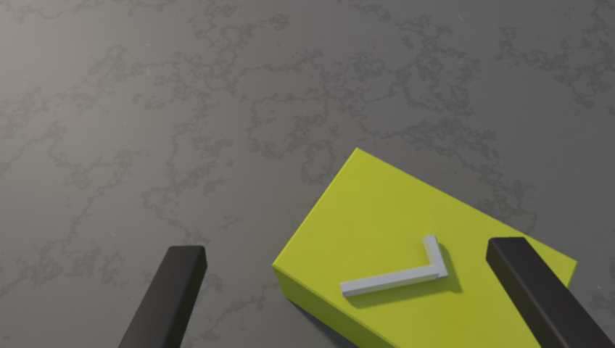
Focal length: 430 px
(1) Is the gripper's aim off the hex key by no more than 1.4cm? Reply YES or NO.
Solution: NO.
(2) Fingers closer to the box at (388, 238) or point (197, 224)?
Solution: box
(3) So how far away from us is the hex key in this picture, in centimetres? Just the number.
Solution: 15.3
